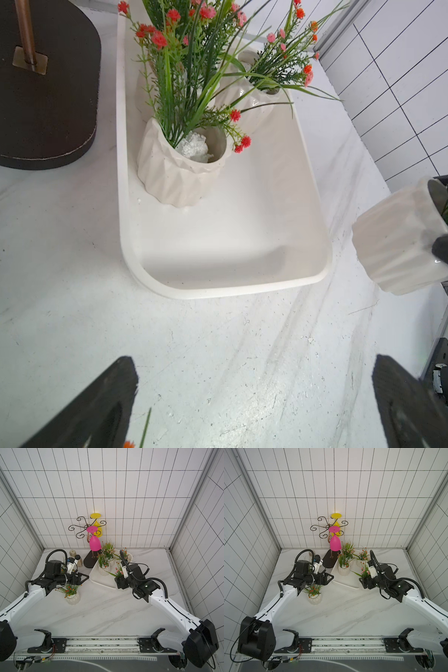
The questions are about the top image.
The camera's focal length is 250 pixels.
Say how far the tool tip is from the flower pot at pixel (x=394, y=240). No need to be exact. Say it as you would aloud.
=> Nineteen centimetres.
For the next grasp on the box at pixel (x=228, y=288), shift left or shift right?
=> Left.
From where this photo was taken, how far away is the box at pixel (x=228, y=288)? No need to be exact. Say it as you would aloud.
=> Twenty-three centimetres.
